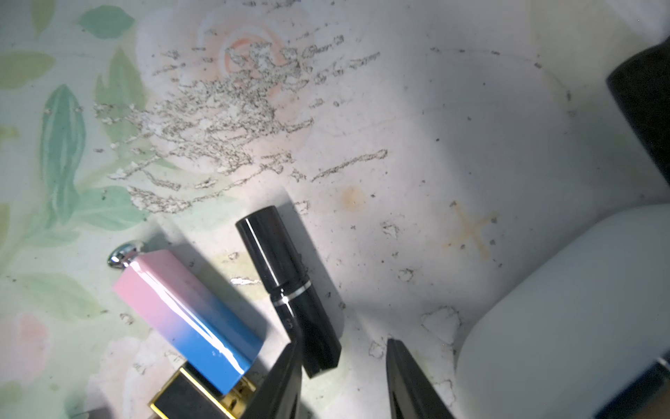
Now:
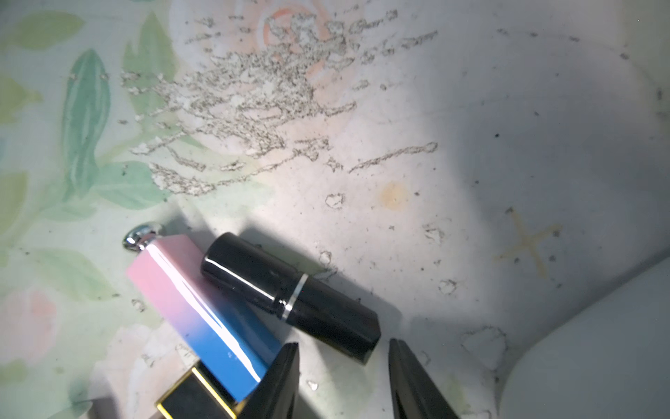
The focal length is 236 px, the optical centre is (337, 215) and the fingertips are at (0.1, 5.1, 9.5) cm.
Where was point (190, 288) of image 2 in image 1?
[173, 298]
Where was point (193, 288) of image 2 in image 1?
[176, 297]
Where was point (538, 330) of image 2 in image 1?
[485, 305]
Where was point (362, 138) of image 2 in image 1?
[321, 150]
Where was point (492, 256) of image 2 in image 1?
[442, 244]
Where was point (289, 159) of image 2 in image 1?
[257, 173]
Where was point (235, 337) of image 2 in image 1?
[218, 337]
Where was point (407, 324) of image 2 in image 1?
[374, 312]
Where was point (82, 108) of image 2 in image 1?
[59, 140]
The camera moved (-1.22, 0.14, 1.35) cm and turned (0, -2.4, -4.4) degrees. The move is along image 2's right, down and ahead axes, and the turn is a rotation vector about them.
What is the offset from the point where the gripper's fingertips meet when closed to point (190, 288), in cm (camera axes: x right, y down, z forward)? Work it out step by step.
Same point in image 1: (173, 298)
Lens distortion: small
Corrected for the turn = (173, 298) rotated by (0, 2.4, 4.4) degrees = (182, 284)
Parallax in x = 182 - 190 = -8 px, too small to triangulate
Depth ≈ 9.3 cm
Right of the camera ≈ -5.9 cm
Down from the camera ≈ 2.7 cm
Offset = (right, down, depth) - fingertips = (-5.9, 2.7, 9.3) - (0.1, 5.1, 9.5) = (-6.0, -2.4, -0.2) cm
Between the fingers? no
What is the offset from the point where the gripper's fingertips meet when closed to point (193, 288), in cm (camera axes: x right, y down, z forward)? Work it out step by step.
Same point in image 1: (176, 297)
Lens distortion: small
Corrected for the turn = (176, 297) rotated by (0, 2.4, 4.4) degrees = (185, 283)
Parallax in x = 185 - 193 = -8 px, too small to triangulate
Depth ≈ 9.4 cm
Right of the camera ≈ -5.7 cm
Down from the camera ≈ 2.7 cm
Offset = (right, down, depth) - fingertips = (-5.7, 2.7, 9.4) - (0.1, 5.1, 9.5) = (-5.8, -2.4, -0.1) cm
Between the fingers? no
